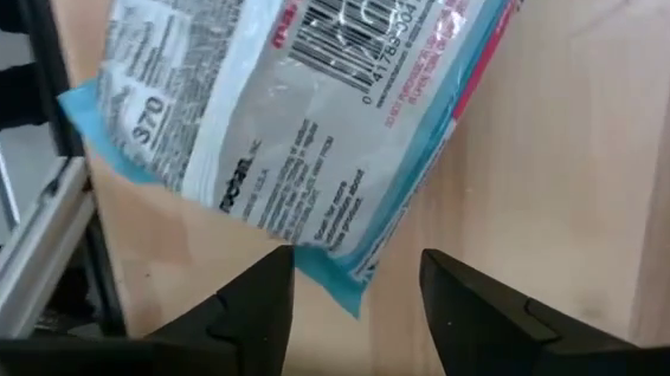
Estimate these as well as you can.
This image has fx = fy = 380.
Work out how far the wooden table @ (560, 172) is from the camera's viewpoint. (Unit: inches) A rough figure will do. approx. 5 inches
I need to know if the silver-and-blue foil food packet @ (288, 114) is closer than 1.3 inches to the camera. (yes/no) no
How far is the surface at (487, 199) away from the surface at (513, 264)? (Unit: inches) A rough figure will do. approx. 1 inch
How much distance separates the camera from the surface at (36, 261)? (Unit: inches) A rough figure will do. approx. 7 inches
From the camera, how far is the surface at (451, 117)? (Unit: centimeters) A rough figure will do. approx. 9 centimeters
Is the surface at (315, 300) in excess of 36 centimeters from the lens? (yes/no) no
